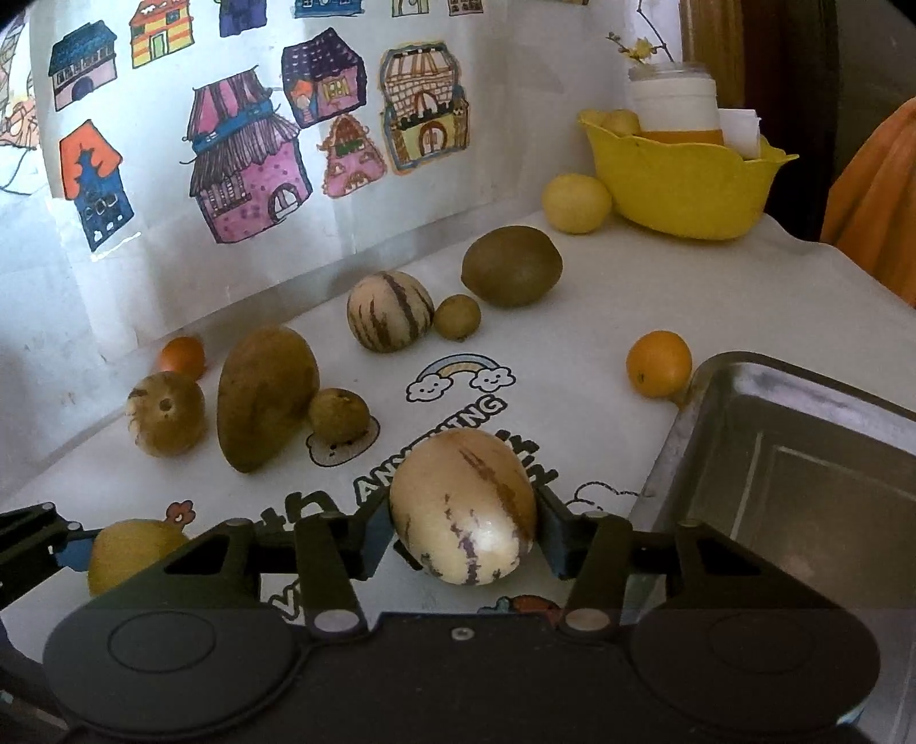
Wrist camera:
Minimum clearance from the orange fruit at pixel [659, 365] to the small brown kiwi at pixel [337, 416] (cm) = 13.1 cm
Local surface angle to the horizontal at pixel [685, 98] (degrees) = 86°
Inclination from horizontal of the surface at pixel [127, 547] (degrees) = 13°
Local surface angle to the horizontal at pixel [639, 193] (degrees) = 75°
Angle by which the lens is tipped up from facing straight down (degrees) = 50°
